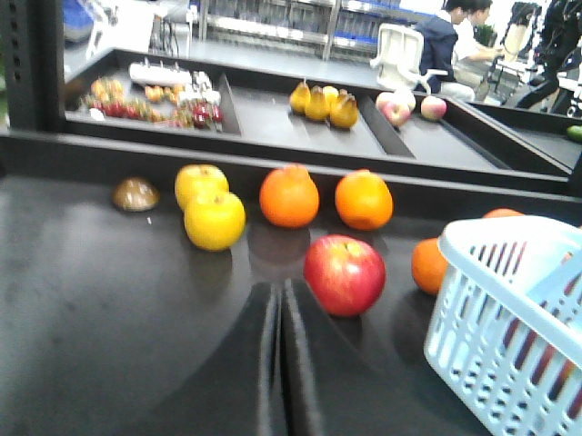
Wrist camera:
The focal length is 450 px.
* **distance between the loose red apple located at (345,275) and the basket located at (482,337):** 17 cm
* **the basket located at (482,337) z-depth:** 45 cm
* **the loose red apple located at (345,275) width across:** 10 cm
